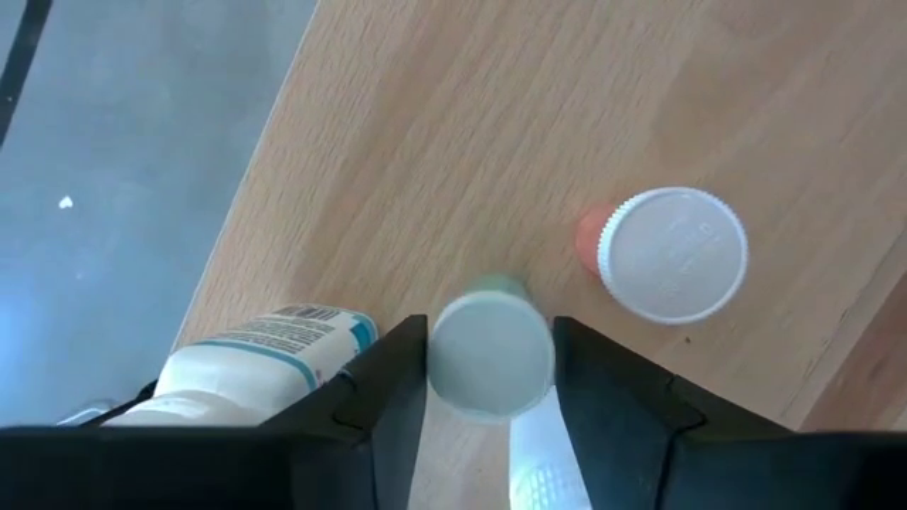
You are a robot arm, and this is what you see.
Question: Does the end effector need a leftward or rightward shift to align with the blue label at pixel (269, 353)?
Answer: left

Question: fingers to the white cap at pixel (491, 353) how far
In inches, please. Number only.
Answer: 0.7

